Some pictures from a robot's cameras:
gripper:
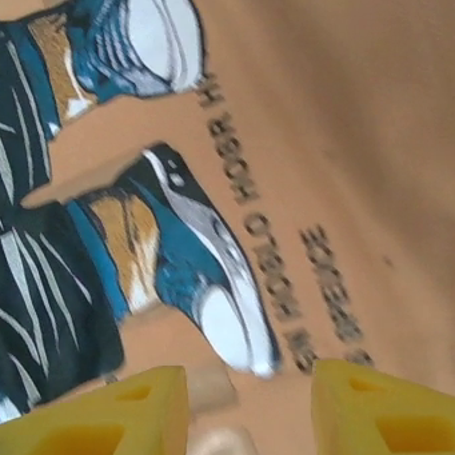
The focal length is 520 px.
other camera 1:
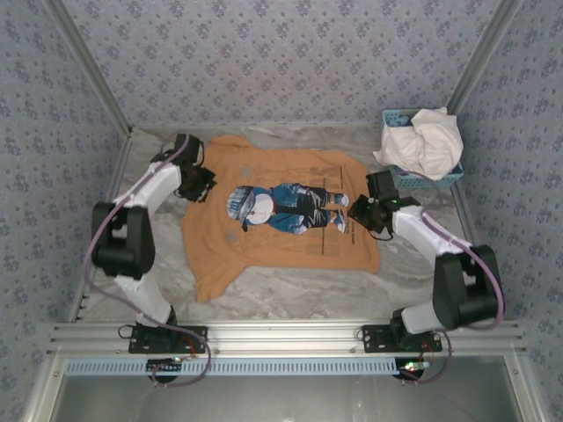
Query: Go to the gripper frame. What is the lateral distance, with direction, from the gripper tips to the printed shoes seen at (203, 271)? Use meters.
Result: 0.014 meters left.
